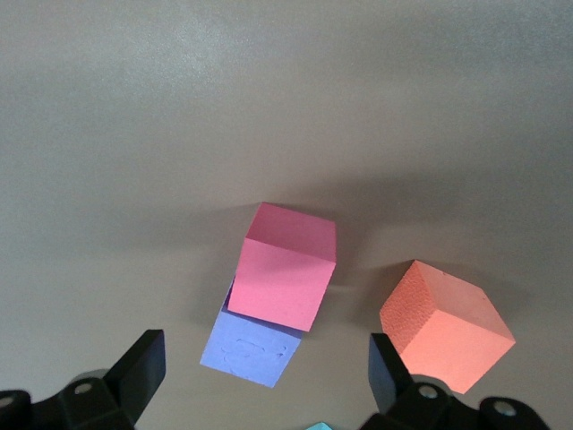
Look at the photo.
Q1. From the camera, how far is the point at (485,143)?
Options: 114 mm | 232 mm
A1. 232 mm

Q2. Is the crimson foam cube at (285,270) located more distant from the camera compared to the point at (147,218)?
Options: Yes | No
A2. No

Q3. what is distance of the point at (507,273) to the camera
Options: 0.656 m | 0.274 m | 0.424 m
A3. 0.274 m

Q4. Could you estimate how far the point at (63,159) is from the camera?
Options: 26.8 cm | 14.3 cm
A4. 26.8 cm

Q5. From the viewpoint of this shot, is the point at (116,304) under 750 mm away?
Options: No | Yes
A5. Yes

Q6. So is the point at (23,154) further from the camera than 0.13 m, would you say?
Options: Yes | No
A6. Yes

